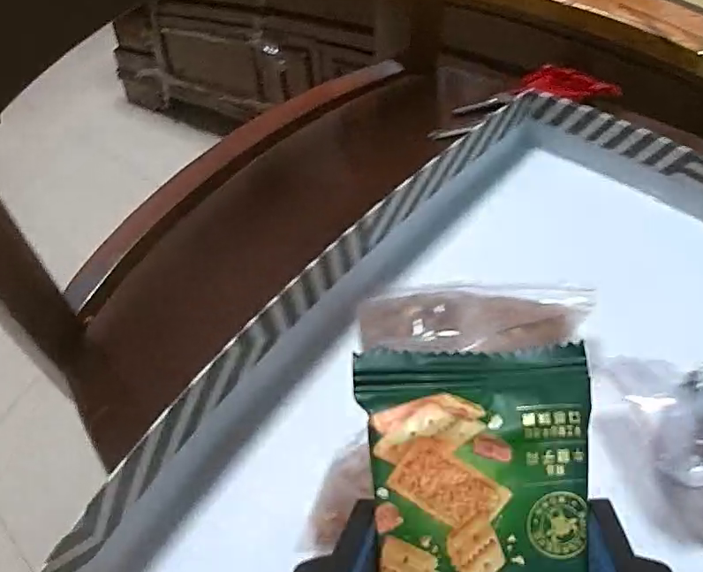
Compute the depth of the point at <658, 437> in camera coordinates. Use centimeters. 15
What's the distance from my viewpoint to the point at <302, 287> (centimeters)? 20
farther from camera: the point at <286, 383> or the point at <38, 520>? point at <38, 520>
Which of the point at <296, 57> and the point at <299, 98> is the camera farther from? point at <296, 57>
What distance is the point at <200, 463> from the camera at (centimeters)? 19
